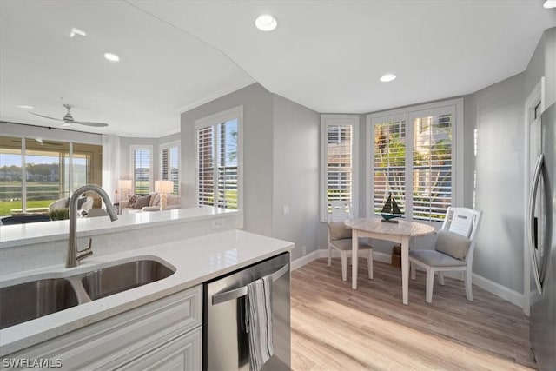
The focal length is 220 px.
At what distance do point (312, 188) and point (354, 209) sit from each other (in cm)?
82

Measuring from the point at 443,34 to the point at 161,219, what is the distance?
8.48 feet

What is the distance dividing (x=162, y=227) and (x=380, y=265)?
10.7 ft

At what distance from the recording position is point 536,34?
1.79 metres

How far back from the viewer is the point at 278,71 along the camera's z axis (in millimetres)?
2473

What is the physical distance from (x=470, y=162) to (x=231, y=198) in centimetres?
343

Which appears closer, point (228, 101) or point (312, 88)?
point (312, 88)

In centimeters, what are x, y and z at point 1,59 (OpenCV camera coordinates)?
(-340, -155, 276)

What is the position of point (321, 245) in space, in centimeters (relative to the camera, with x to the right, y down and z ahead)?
(77, 105, 392)

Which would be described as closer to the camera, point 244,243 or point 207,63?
point 244,243

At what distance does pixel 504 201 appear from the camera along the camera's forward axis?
8.32ft

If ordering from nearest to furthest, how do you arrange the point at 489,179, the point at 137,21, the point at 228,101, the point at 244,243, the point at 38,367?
the point at 38,367 < the point at 244,243 < the point at 137,21 < the point at 489,179 < the point at 228,101

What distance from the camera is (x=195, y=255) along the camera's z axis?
128 centimetres

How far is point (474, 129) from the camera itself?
2.97 m

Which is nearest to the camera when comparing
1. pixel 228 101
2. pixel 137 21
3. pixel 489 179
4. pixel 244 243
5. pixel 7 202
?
pixel 244 243

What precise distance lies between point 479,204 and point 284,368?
3.05 meters

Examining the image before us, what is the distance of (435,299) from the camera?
252cm

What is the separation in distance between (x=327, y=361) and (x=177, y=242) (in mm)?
1420

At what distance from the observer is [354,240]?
2.77 metres

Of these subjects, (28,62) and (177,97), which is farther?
(177,97)

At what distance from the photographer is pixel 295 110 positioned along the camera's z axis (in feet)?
11.3

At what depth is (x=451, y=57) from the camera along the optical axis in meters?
2.14

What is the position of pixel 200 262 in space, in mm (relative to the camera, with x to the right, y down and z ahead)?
(-407, 405, 1175)
